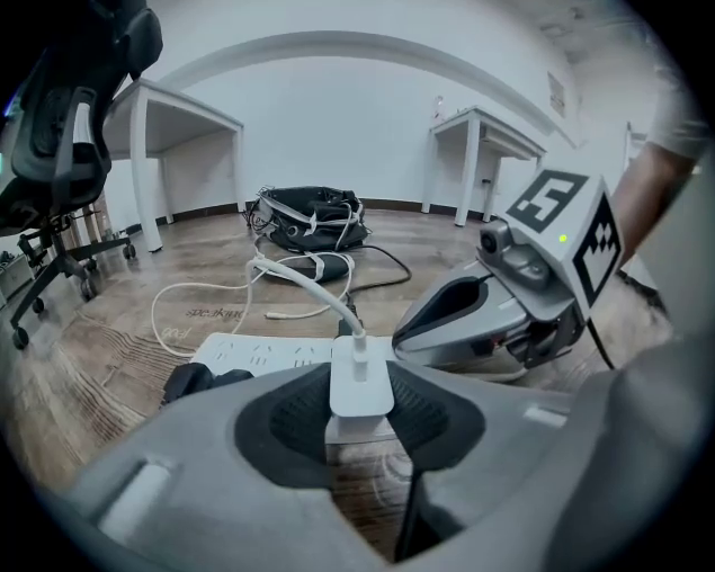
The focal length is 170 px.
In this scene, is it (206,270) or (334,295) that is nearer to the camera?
(334,295)

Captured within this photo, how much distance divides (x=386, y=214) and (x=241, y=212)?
48.45 inches

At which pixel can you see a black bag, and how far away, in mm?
(307,217), 410 mm

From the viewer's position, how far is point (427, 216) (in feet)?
3.976

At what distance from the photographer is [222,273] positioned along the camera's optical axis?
33.7 centimetres

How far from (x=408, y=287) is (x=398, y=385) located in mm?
250

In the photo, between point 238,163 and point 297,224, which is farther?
point 238,163

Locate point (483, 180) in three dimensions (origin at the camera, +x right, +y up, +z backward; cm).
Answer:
(127.5, 106.1, -131.7)

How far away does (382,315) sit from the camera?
9.65 inches

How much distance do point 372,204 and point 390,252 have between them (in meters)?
1.107

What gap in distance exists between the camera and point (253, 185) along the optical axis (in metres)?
1.200

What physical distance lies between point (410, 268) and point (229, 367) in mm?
379

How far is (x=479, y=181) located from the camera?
4.371ft

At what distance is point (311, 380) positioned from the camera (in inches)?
3.03

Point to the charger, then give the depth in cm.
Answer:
(360,375), 9.0 cm

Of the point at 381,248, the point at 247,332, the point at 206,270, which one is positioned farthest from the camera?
the point at 381,248

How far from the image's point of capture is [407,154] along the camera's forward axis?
119.8 centimetres

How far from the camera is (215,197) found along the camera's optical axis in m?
1.188

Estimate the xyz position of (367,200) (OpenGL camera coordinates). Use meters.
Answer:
(0.087, 0.737, -1.379)
